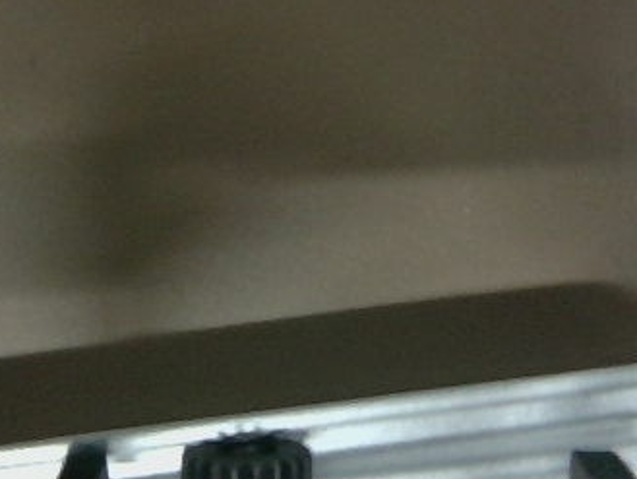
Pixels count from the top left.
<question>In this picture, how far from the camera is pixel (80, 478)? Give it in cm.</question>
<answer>approx. 14.3 cm</answer>
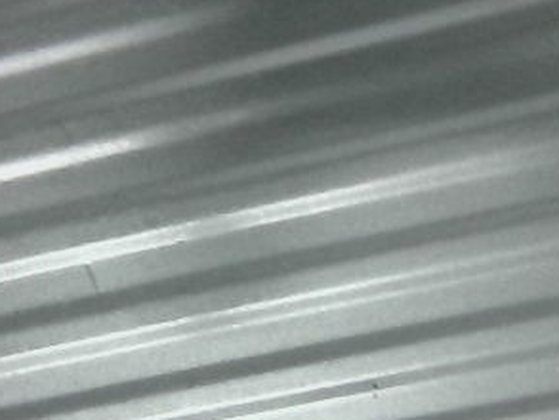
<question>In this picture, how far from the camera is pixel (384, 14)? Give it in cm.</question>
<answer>approx. 17.0 cm</answer>
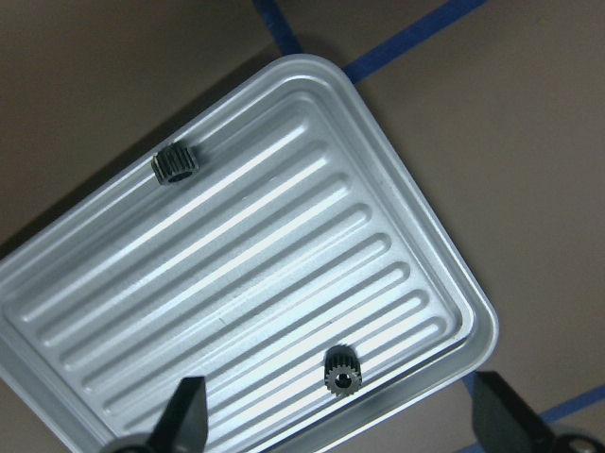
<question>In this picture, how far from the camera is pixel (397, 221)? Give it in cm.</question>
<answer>approx. 23.8 cm</answer>
